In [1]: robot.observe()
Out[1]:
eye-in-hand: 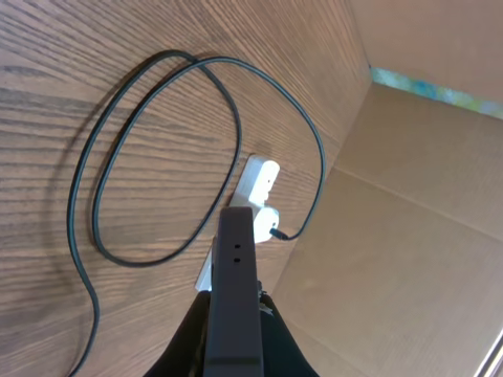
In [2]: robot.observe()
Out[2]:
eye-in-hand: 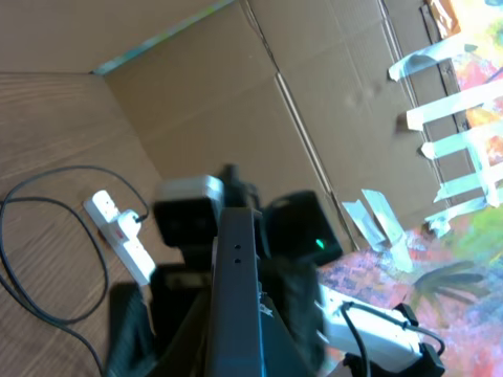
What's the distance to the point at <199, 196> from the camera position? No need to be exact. 21 cm
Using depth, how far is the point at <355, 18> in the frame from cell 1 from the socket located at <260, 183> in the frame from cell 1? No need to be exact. 32 cm
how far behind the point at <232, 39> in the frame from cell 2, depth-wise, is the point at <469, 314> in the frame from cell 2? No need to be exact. 29 cm
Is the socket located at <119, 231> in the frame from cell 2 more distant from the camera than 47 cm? yep
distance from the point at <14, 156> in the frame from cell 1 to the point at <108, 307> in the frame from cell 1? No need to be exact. 19 cm
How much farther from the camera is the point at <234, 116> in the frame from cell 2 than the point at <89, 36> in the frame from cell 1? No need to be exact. 75 cm
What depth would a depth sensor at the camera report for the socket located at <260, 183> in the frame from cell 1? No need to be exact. 44 cm
